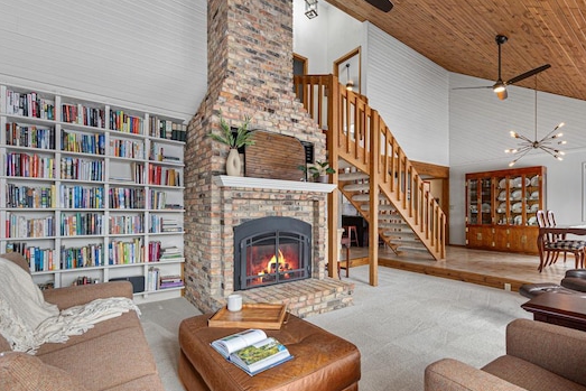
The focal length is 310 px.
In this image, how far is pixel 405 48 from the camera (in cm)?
763

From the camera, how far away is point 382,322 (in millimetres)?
3182

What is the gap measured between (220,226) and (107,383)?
82.7 inches

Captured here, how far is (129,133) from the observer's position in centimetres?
377

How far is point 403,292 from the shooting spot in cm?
426

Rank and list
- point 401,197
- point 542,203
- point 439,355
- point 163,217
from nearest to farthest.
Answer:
point 439,355
point 163,217
point 401,197
point 542,203

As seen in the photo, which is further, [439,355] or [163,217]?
[163,217]

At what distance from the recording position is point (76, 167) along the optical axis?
139 inches

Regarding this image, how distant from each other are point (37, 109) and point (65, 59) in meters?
0.61

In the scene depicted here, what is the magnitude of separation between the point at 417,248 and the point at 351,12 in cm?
522

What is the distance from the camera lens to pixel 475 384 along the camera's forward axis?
1.04 metres

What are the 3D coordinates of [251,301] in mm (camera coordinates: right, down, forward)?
(-408, 1057, 3089)

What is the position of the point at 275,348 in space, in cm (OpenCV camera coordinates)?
(-9, 79, 160)

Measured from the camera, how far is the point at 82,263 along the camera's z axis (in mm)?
3512

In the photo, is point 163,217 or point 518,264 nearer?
point 163,217

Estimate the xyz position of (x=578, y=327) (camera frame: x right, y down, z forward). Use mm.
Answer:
(1791, 829, 1900)

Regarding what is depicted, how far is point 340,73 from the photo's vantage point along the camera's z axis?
305 inches

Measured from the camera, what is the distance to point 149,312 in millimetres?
3529

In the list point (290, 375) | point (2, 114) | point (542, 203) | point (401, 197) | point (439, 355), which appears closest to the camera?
point (290, 375)

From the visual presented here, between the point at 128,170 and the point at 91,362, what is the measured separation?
288cm

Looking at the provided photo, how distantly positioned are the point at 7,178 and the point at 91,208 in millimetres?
765

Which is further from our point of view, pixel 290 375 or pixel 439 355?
pixel 439 355

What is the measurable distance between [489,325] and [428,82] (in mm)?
6916
